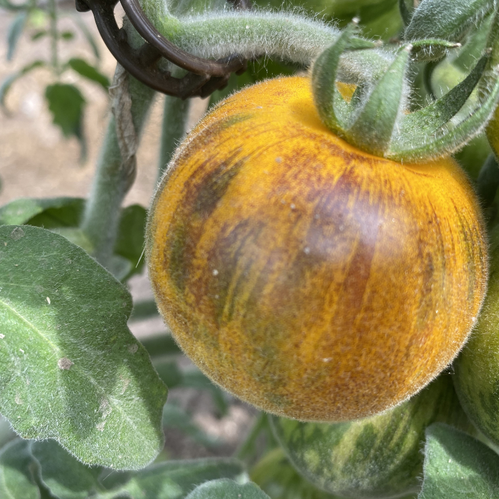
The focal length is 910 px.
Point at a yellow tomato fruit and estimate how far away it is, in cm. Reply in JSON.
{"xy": [311, 259], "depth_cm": 13.7}
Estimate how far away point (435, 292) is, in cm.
14.2
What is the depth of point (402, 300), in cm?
14.0
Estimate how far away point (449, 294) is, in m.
0.14
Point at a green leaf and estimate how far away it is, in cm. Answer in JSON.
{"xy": [67, 110], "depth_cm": 35.8}
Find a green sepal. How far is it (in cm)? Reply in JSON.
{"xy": [327, 84], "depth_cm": 14.1}
